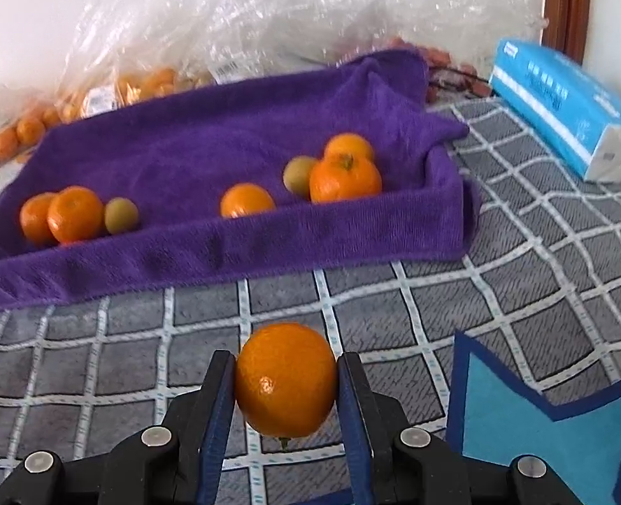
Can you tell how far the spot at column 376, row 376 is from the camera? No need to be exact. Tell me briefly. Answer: The distance between the lens and the spot at column 376, row 376 is 0.17m.
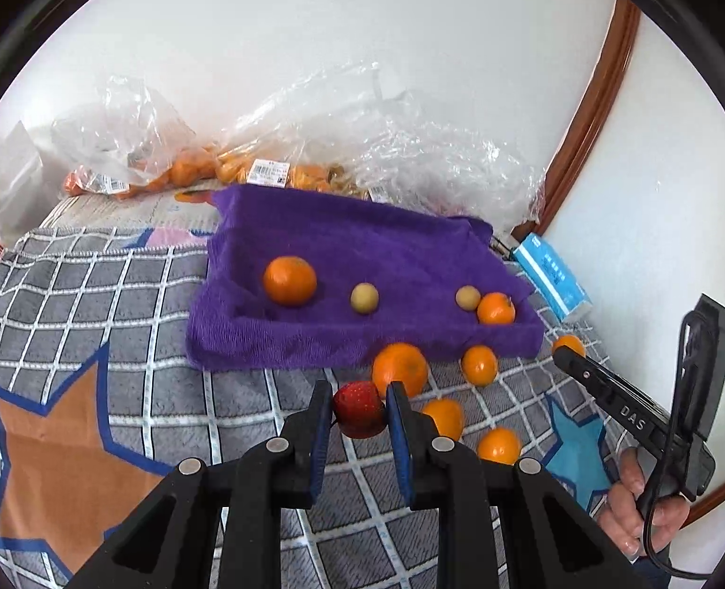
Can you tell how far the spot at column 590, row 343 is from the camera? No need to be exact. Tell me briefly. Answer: The distance between the lens and the spot at column 590, row 343 is 0.38m.
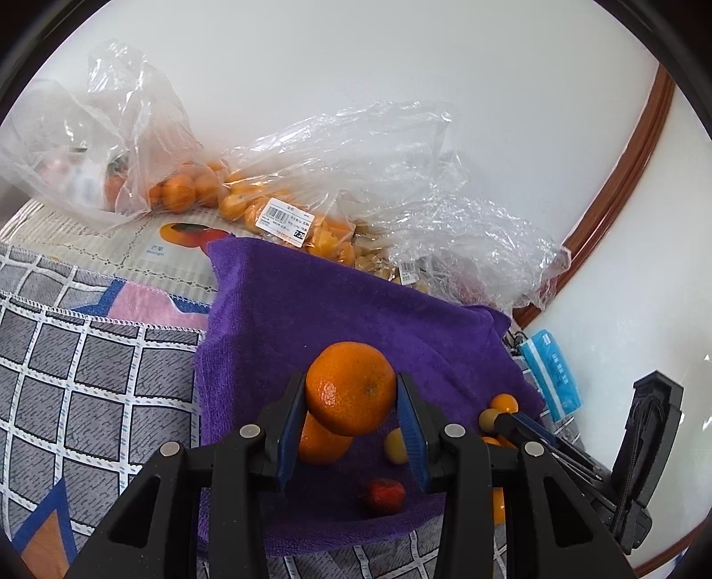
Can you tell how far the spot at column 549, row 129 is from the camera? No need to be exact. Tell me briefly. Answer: The distance between the lens and the spot at column 549, row 129 is 0.32m.
